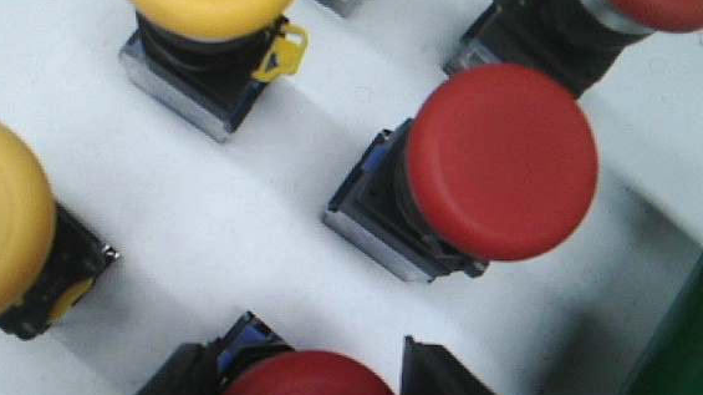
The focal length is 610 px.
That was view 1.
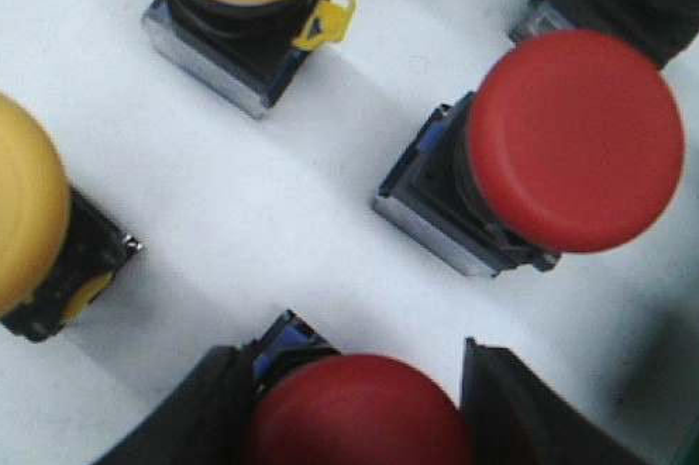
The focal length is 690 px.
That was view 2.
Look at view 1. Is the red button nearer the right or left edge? right
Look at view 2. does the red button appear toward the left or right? right
